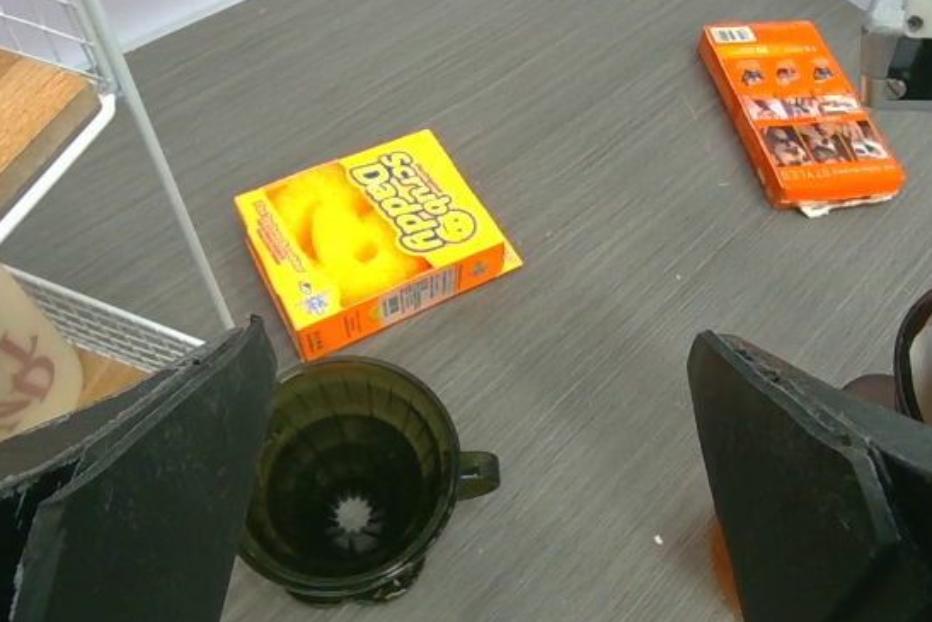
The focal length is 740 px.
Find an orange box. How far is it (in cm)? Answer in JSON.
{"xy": [372, 234], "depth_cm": 44.2}
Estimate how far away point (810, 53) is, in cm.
60.2
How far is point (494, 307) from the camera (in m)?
0.468
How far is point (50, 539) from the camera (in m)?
0.073
